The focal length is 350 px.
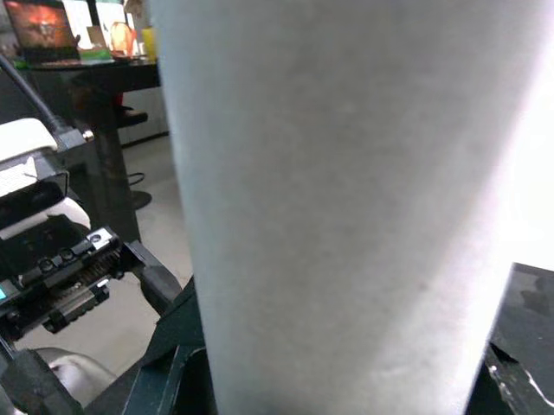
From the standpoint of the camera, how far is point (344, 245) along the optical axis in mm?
42

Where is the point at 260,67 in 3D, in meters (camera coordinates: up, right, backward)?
(0.014, -0.002, -0.037)

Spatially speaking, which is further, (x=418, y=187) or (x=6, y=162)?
(x=6, y=162)

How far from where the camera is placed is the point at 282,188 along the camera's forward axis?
0.041 m

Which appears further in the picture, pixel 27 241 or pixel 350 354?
pixel 27 241

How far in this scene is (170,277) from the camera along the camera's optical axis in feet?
0.655

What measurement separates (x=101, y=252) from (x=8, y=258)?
42 mm

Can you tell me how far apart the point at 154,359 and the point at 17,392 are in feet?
0.414

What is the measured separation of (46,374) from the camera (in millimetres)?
146

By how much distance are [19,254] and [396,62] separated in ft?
0.665

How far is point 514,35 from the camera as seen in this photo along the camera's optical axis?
3.5 cm

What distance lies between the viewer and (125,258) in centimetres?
20.6

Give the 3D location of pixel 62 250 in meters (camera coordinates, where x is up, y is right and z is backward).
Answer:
(-0.025, -0.114, -0.185)

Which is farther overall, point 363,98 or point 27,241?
point 27,241

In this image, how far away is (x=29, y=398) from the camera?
0.141 metres

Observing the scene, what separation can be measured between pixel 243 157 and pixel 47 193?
162 millimetres

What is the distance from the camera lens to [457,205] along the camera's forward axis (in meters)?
0.040

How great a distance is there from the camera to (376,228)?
0.133ft

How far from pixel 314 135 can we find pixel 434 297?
0.027 meters

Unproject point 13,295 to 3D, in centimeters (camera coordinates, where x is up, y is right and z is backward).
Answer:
(-4.4, -12.8, -16.9)
